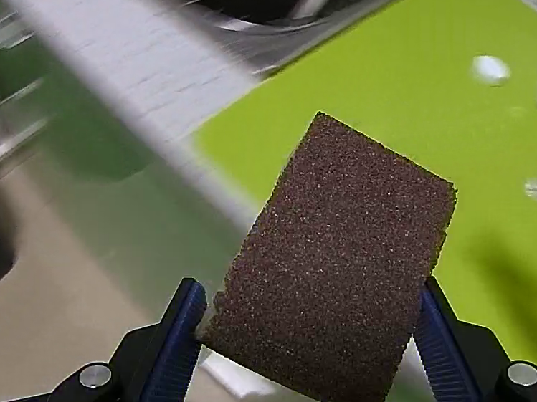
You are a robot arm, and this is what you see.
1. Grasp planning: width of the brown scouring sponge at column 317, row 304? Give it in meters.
0.046 m
